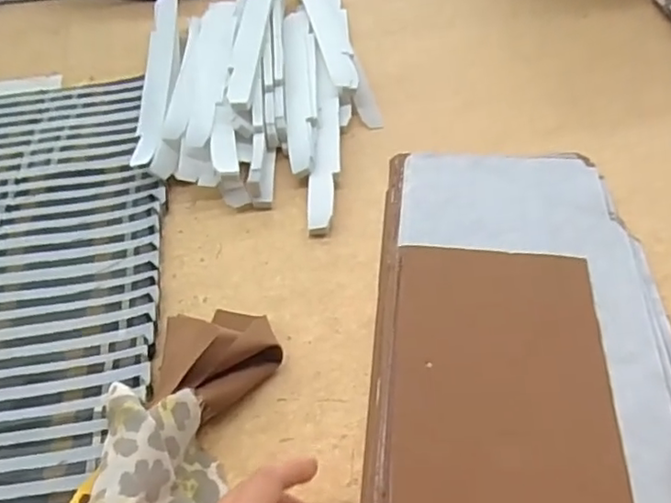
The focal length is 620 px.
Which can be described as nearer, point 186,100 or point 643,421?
point 643,421

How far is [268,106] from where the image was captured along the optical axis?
0.543 meters

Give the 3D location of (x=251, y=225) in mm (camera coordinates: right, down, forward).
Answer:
(-67, -21, 497)

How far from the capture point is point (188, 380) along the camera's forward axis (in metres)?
0.371

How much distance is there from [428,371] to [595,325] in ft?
0.396

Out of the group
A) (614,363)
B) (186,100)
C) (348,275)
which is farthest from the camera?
(186,100)

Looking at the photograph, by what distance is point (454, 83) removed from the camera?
0.610m

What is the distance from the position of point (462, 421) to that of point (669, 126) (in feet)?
1.157

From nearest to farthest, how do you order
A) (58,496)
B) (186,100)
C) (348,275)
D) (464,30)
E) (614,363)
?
(58,496) → (614,363) → (348,275) → (186,100) → (464,30)

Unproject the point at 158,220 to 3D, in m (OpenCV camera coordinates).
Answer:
(-0.140, -0.024, 0.488)

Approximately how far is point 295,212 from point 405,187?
0.309ft

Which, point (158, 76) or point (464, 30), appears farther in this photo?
point (464, 30)

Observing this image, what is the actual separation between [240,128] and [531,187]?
0.815 ft

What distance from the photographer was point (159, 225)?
0.484 m

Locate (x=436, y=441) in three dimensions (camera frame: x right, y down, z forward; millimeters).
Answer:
(61, 114, 376)

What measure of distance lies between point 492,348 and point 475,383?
0.029m

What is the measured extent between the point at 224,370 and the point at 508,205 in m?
0.261

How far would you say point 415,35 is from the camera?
664 millimetres

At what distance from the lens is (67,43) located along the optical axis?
2.166 ft

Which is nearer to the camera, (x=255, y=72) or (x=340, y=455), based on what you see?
(x=340, y=455)

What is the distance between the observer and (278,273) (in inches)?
18.37

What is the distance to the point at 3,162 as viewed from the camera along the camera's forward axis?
0.544m

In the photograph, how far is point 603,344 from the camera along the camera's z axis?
0.416 meters
